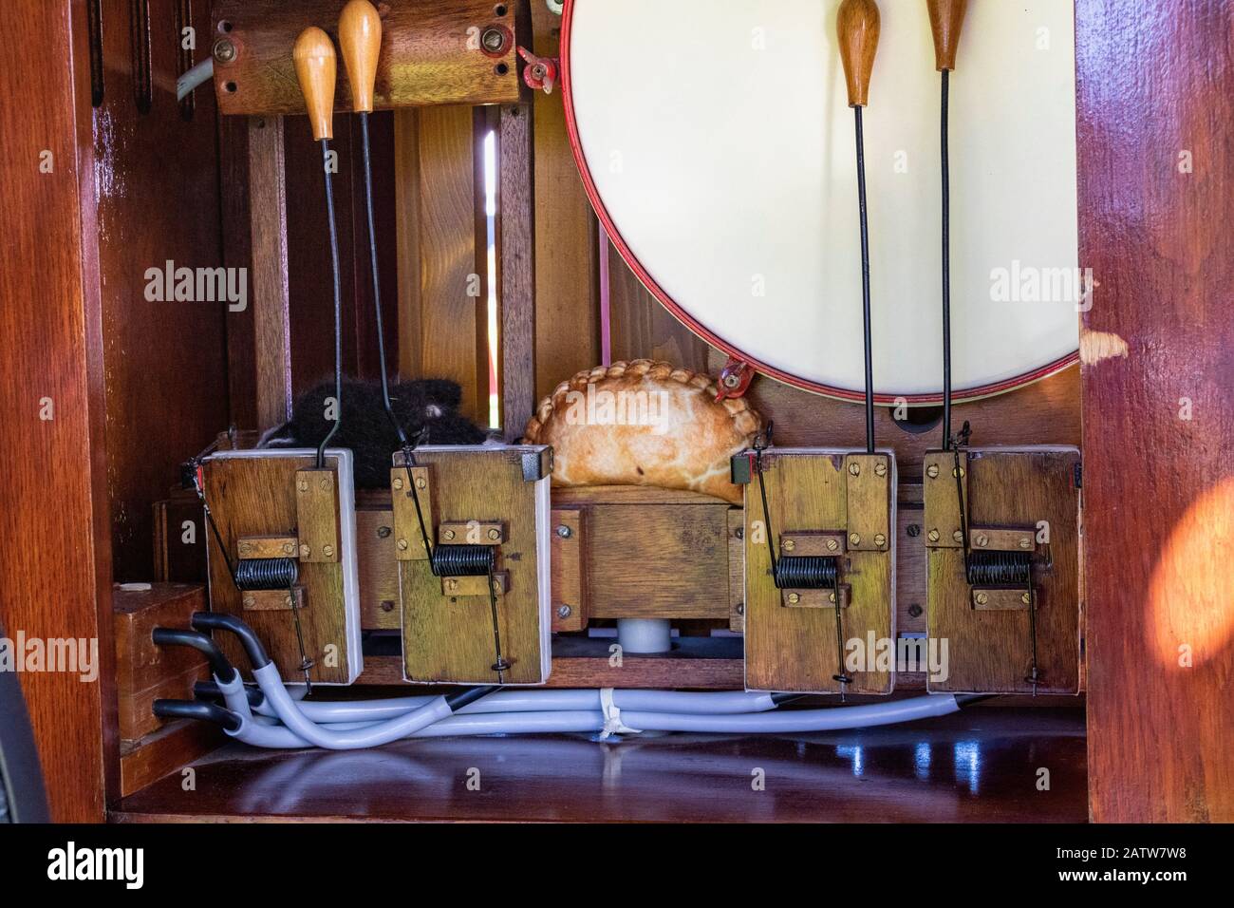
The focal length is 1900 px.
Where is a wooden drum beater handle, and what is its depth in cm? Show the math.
Pixel: (316, 79)
Endpoints: (311, 26), (322, 139)
Size in the image = √((322 − 311)² + (139 − 26)²) = 114 px
Physical size ≈ 6.7 cm
Depth = focal length × physical size / size in the image = 1900 × 6.7 / 114 = 111.7 cm
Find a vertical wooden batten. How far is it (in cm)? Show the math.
Pixel: (517, 267)
Endpoints: (514, 104), (517, 438)
Size in the image = √((517 − 514)² + (438 − 104)²) = 334 px
Physical size ≈ 20.5 cm
Depth = focal length × physical size / size in the image = 1900 × 20.5 / 334 = 116.6 cm
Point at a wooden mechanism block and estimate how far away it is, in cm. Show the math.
Pixel: (992, 608)
Endpoints: (1002, 450), (1010, 692)
Size in the image = √((1010 − 1002)² + (692 − 450)²) = 242 px
Physical size ≈ 13.7 cm
Depth = focal length × physical size / size in the image = 1900 × 13.7 / 242 = 107.6 cm
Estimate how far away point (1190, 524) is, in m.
0.856
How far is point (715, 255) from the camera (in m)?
1.136
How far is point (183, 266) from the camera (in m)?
1.244
